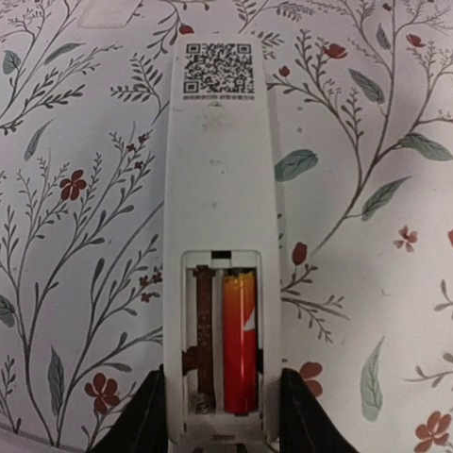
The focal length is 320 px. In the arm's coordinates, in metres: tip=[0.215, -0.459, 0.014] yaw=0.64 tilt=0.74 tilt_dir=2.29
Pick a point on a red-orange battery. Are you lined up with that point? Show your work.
Red-orange battery: at (240, 339)
Where the gripper would land, going straight down: (223, 385)
Gap right in the image ≈ 0.006 m
Gap up in the image ≈ 0.016 m
Image right, in the arm's axes = (cos(yaw), sin(yaw)) = (cos(0.64), sin(0.64)) = (0.802, 0.597)
Image up, in the arm's axes = (-sin(yaw), cos(yaw)) = (-0.597, 0.802)
Move = gap right · image right + gap up · image up = 0.006 · (0.802, 0.597) + 0.016 · (-0.597, 0.802) = (-0.005, 0.016) m
Target = tip + move = (0.215, -0.459) + (-0.005, 0.016) = (0.210, -0.443) m
Distance to move = √((-0.005)² + 0.016²) = 0.017 m
Lined up (within 0.02 m)? 0.017 < 0.02, so yes
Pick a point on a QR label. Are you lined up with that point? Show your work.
QR label: at (219, 73)
Where the gripper would land, going straight down: (223, 385)
Gap right in the image ≈ 0.000 m
Gap up in the image ≈ 0.107 m
Image right, in the arm's axes = (cos(yaw), sin(yaw)) = (cos(0.64), sin(0.64)) = (0.802, 0.597)
Image up, in the arm's axes = (-sin(yaw), cos(yaw)) = (-0.597, 0.802)
Move = gap right · image right + gap up · image up = 0.000 · (0.802, 0.597) + 0.107 · (-0.597, 0.802) = (-0.064, 0.086) m
Target = tip + move = (0.215, -0.459) + (-0.064, 0.086) = (0.151, -0.373) m
Distance to move = √((-0.064)² + 0.086²) = 0.107 m
Lined up (within 0.02 m)? 0.107 ≥ 0.02, so no
